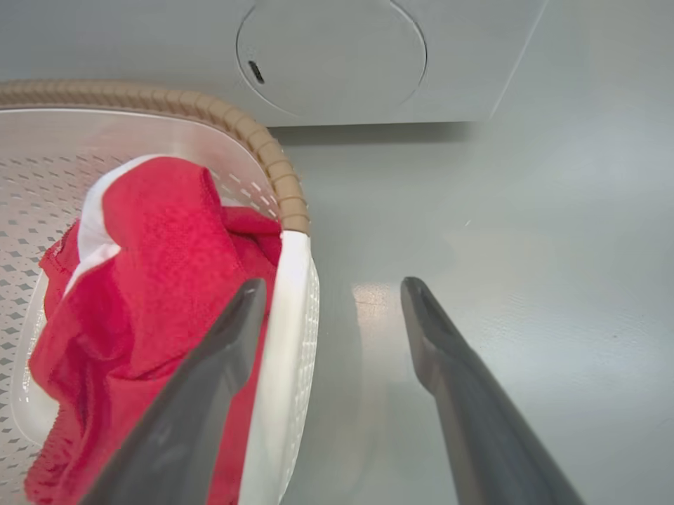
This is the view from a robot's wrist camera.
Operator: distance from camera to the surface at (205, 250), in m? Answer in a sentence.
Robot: The surface at (205, 250) is at a depth of 0.154 metres.
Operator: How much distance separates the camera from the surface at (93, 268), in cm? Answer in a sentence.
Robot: Relative to the camera, the surface at (93, 268) sits at a depth of 15.6 centimetres.
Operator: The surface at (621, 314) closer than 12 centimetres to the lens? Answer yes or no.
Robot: No
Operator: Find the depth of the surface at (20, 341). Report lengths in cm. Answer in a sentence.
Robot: The estimated depth of the surface at (20, 341) from the camera is 26.5 centimetres.
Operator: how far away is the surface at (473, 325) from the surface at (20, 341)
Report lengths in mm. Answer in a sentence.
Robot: Measured in 3D, the distance from the surface at (20, 341) to the surface at (473, 325) is 344 millimetres.
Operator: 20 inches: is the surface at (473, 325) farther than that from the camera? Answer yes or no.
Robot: No
